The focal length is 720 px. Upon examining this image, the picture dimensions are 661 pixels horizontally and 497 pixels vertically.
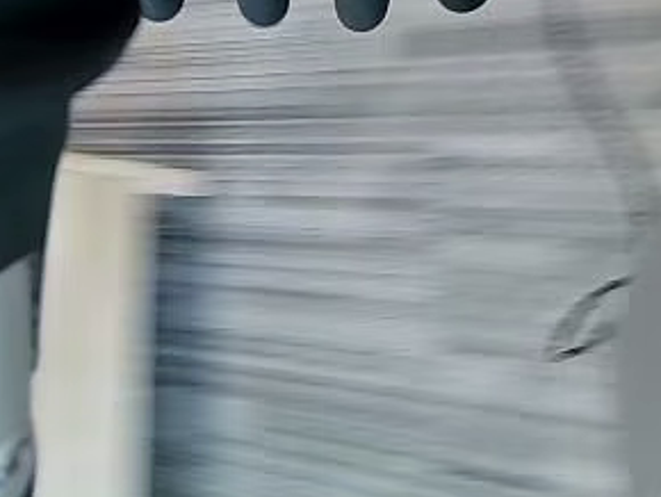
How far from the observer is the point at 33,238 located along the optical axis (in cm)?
7.2

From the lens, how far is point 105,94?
2.415 feet

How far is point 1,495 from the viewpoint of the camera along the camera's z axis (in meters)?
0.085

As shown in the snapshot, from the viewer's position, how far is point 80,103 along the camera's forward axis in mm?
746

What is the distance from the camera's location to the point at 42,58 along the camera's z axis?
58 mm
